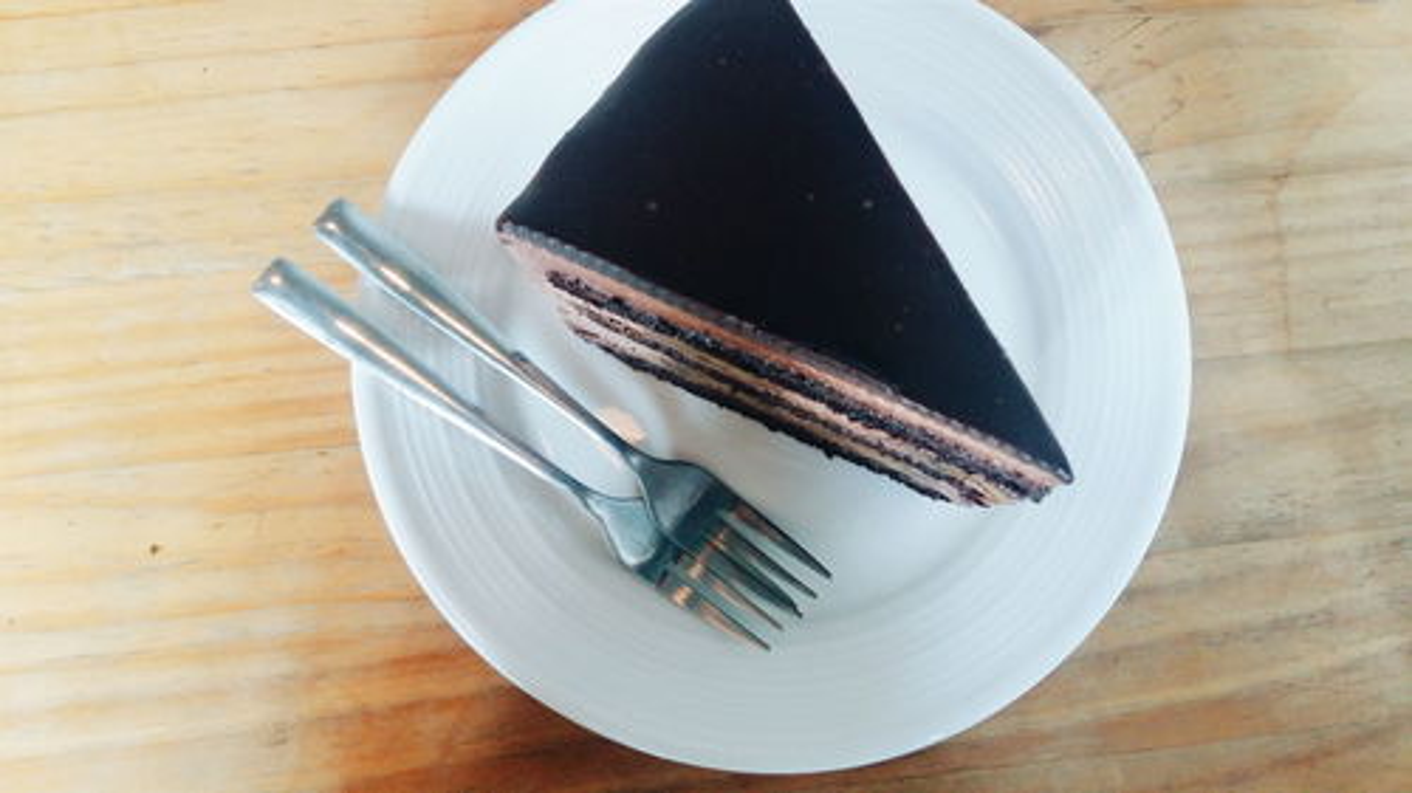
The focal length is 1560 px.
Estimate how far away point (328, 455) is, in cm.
39.0
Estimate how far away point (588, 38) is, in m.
0.383
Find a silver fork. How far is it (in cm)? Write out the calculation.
Location: (461, 413)
Edge pixels: (269, 272), (778, 627)
Apparent span = sqrt((778 - 269)**2 + (627 - 272)**2) = 621 px
True span ~ 14.4 cm
Depth = focal length * true span / apparent span = 1560 * 14.4 / 621 = 36.2 cm
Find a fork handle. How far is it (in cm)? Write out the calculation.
Location: (393, 362)
Edge pixels: (264, 275), (588, 498)
Apparent span = sqrt((588 - 264)**2 + (498 - 275)**2) = 393 px
True span ~ 8.9 cm
Depth = focal length * true span / apparent span = 1560 * 8.9 / 393 = 35.3 cm
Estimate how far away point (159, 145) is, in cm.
40.6
